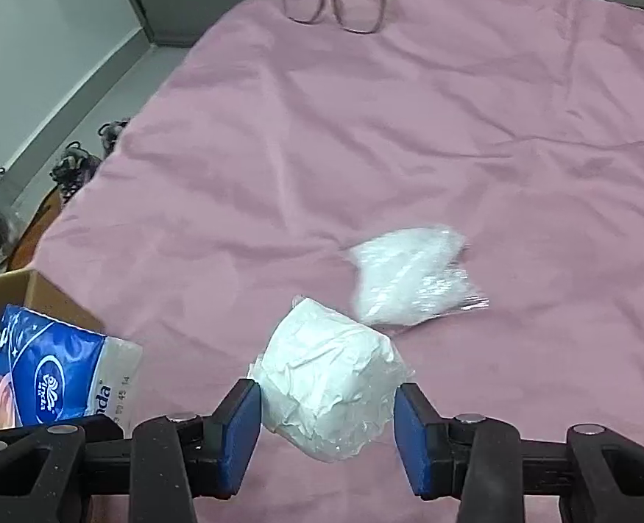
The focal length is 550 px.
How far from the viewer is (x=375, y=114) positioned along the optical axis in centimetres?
42.7

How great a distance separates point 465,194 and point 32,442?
324 mm

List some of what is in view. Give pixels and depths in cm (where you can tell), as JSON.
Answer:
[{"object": "white wad", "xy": [327, 390], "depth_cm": 13.4}, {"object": "clear bag", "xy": [411, 282]}]

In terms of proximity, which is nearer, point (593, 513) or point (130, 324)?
point (593, 513)

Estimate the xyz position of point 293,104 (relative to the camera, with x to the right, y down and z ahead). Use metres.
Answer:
(-0.024, -0.134, 0.454)

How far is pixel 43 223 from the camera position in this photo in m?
1.213

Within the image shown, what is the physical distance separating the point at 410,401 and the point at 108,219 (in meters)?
0.386

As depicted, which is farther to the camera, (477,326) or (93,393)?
(477,326)

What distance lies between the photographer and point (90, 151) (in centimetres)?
135.6

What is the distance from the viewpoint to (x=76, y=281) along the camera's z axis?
1.352 feet

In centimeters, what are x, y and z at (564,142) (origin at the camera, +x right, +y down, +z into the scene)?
(17.4, -8.6, 36.3)

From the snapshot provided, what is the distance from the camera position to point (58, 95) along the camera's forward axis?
1377 millimetres

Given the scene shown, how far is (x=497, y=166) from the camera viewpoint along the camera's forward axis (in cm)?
36.6

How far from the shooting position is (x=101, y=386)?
16.4 centimetres

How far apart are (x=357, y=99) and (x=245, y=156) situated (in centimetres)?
10.3

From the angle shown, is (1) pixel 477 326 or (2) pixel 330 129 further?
(2) pixel 330 129

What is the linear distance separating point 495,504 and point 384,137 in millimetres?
367

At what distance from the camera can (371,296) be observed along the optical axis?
0.306m
